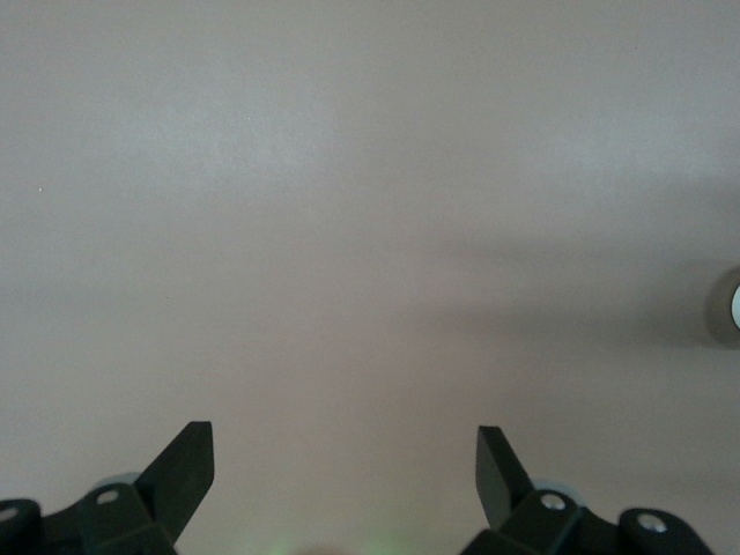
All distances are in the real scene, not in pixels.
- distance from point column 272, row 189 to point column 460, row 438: 42.6 cm
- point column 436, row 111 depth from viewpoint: 54.9 cm
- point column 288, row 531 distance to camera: 66.2 cm
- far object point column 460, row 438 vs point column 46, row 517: Point column 460, row 438
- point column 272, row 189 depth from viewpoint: 56.9 cm
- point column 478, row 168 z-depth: 56.1 cm
